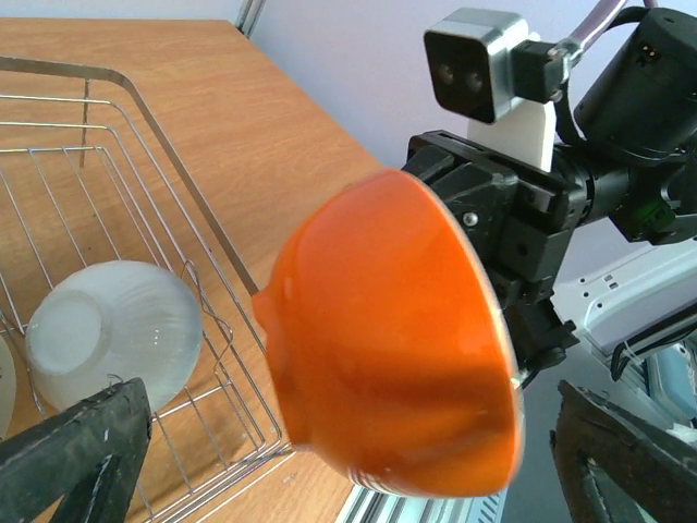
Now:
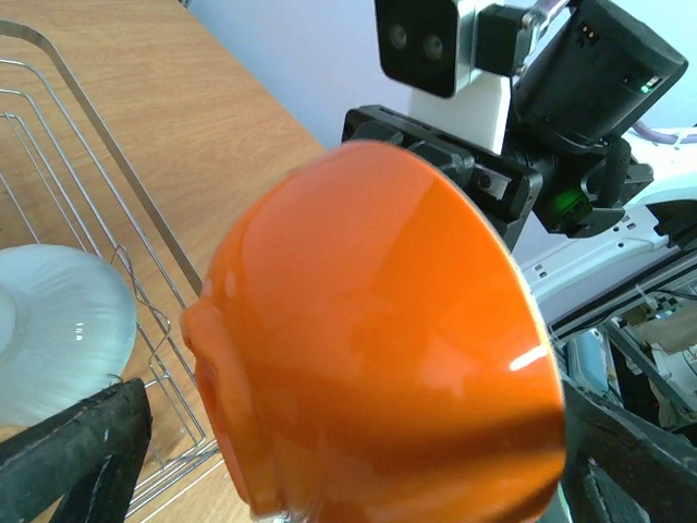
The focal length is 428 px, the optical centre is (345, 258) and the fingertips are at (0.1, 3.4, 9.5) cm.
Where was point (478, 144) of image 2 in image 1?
[528, 162]
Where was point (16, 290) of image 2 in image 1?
[102, 301]
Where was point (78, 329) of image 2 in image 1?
[154, 336]
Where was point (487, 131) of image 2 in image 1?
[535, 151]
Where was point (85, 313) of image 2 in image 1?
[159, 322]
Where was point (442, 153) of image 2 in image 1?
[485, 172]
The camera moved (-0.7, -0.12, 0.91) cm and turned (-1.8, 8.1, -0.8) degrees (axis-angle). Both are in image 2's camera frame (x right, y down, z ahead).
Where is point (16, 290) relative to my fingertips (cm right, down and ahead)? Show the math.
In image 1: (102, 301)
Lens distortion: small
Without the rotation = (102, 301) rotated by (1.8, -8.1, 0.8) degrees = (15, 287)
Parallax in y = 287 − 290 = -3 px, too small to triangulate
Depth ≈ 23.8 cm
Right of the camera ≈ -18.5 cm
Down from the camera ≈ 1.8 cm
From the fingertips = (right, down, depth) − fingertips = (-18.5, 1.8, 23.8) − (0.1, 3.4, 9.5) = (-18.6, -1.6, 14.3) cm
Is that point where the fingertips would close? no
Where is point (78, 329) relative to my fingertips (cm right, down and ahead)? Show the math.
In image 1: (154, 336)
Lens distortion: small
Without the rotation = (154, 336) rotated by (1.8, -8.1, 0.8) degrees = (76, 324)
Parallax in y = 324 − 329 = -5 px, too small to triangulate
Depth ≈ 24.7 cm
Right of the camera ≈ -15.6 cm
Down from the camera ≈ 4.2 cm
From the fingertips = (right, down, depth) − fingertips = (-15.6, 4.2, 24.7) − (0.1, 3.4, 9.5) = (-15.7, 0.8, 15.2) cm
Is that point where the fingertips would close? no
